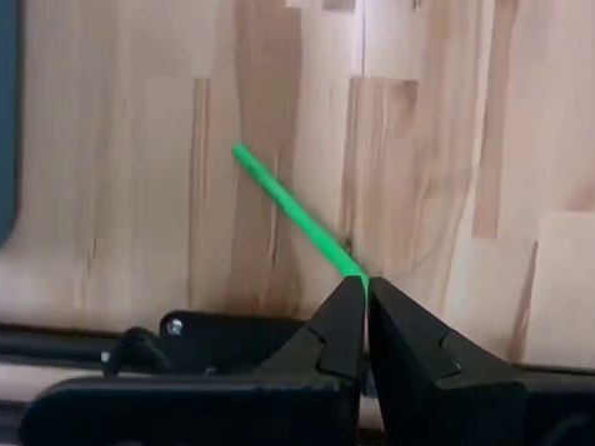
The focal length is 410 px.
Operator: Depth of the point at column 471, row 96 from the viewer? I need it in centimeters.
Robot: Maybe 25.1 cm.
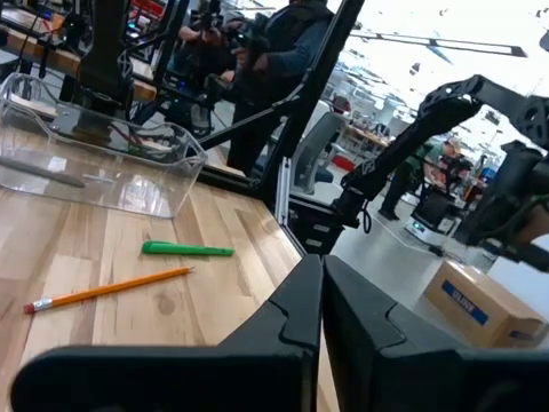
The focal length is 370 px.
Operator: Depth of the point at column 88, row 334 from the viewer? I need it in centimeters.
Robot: Maybe 31.4 cm.
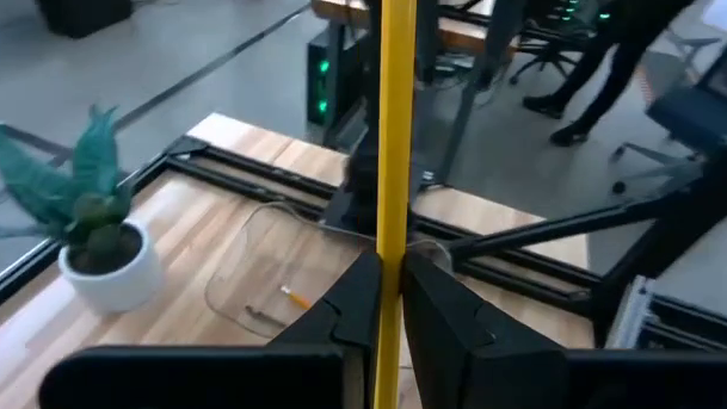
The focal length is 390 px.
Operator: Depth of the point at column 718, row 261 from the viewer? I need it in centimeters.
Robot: Maybe 194.6 cm.
